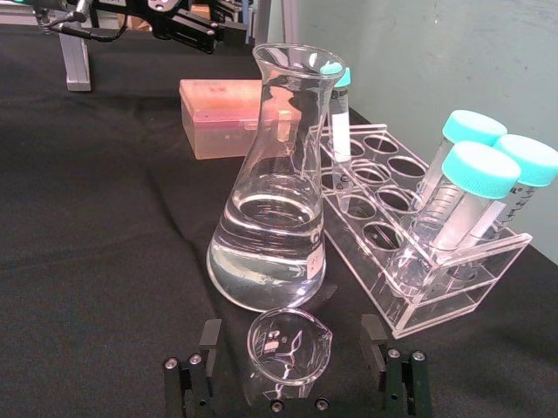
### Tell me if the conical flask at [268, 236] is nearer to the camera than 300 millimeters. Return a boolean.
true

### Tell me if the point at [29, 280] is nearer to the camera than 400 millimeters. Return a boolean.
true

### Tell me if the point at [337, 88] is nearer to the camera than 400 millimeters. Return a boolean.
true

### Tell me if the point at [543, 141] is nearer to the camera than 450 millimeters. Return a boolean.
false

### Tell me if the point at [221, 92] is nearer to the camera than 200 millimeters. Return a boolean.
false

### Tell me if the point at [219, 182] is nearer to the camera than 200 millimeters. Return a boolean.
false

